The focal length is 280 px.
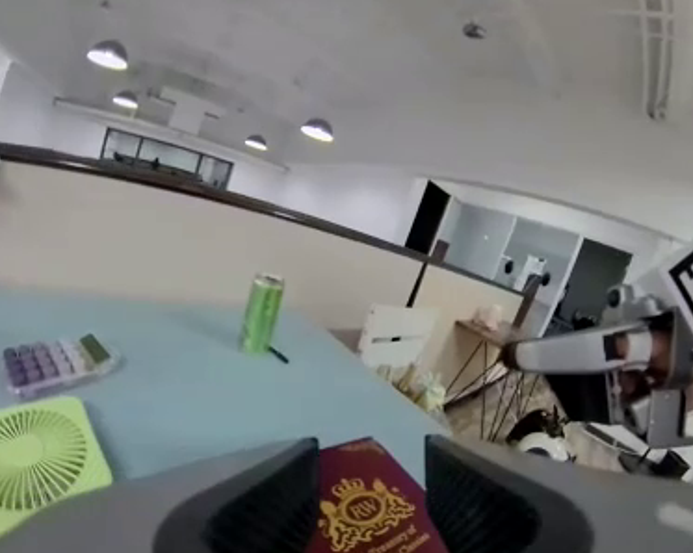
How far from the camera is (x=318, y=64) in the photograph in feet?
13.099

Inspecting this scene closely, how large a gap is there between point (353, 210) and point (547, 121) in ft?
12.325

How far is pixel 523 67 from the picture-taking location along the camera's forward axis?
266.0cm

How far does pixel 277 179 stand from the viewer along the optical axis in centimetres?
714.6

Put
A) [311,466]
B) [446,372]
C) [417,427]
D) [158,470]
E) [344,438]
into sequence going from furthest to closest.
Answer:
[446,372] > [417,427] > [344,438] > [158,470] > [311,466]

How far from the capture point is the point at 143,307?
0.523 meters

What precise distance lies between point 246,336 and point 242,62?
5658 mm

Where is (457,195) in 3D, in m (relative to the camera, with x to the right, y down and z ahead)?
(2.278, -1.710, 5.471)

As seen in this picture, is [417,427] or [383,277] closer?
[417,427]

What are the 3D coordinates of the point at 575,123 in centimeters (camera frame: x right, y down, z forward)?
(264.2, -189.7, 252.4)

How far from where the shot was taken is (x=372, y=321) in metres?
0.803

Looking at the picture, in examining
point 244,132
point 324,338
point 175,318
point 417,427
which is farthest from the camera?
point 244,132

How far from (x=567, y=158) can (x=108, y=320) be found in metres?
3.979

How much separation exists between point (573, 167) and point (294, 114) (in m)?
5.319

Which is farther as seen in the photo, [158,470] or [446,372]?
[446,372]

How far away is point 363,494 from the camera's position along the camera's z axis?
0.225m

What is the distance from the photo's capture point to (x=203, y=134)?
570.3 centimetres

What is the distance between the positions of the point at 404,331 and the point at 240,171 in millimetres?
7051

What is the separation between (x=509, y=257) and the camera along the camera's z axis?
4989mm

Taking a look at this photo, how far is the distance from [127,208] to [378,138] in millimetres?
4821

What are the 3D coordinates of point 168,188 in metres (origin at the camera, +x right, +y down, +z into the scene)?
(-0.379, -0.192, 0.542)

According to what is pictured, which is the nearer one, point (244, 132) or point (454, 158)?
point (454, 158)

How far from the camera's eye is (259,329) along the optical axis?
48.3 cm
